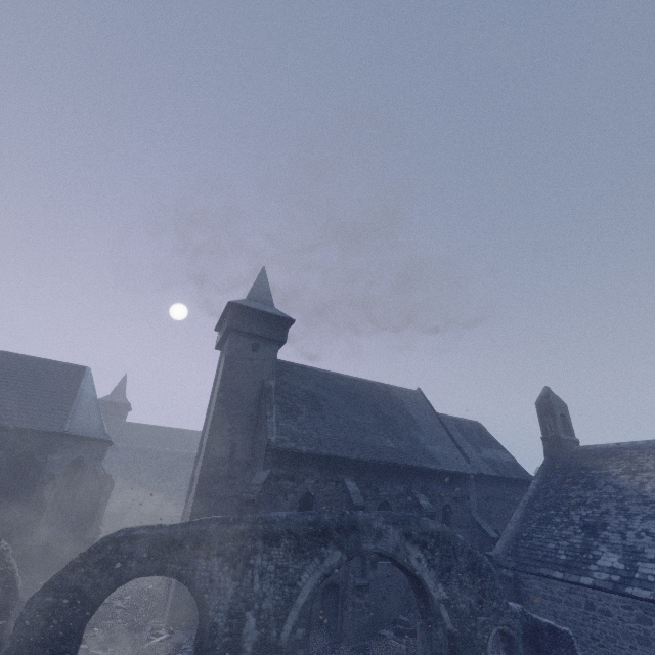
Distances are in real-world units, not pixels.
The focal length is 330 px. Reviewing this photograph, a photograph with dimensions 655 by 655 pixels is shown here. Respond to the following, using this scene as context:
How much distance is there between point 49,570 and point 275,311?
1831cm

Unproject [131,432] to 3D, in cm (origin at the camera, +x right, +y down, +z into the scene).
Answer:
(-2831, 1515, 4731)

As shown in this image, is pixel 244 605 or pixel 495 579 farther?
pixel 495 579

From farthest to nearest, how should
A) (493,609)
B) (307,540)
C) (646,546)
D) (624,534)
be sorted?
(624,534)
(646,546)
(493,609)
(307,540)

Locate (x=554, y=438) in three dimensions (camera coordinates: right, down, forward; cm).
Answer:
(1460, 715, 2109)

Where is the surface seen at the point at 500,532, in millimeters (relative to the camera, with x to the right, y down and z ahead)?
(10619, 12561, 20047)

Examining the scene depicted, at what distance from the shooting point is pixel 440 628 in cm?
1134

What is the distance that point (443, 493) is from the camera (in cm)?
1888

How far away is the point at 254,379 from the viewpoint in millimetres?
19109

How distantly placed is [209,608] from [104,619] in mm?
8412

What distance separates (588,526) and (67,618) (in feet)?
66.4

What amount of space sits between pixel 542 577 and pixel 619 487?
5940 millimetres

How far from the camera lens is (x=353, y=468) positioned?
17.0 m

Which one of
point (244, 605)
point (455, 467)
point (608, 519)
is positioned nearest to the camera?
point (244, 605)

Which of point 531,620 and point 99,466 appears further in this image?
point 99,466

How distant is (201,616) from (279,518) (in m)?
3.16

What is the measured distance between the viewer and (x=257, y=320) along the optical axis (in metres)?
20.5

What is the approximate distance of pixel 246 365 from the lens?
19.2m

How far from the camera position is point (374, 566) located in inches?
611

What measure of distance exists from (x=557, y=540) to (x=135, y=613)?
63.4ft

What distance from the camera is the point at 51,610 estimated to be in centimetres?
817

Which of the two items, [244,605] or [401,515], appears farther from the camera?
[401,515]

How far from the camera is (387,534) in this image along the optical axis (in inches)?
471
